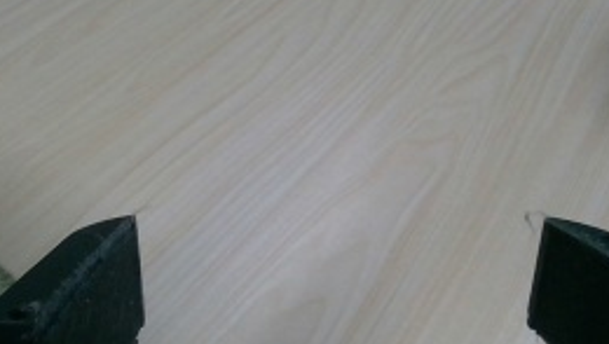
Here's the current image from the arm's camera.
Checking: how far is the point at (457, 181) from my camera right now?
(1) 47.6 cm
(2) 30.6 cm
2
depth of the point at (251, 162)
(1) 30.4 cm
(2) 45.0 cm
1
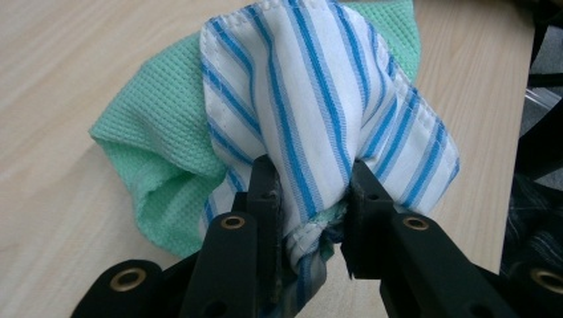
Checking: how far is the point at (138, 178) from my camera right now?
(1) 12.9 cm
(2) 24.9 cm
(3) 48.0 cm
1
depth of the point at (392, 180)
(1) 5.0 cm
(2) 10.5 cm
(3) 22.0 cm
2
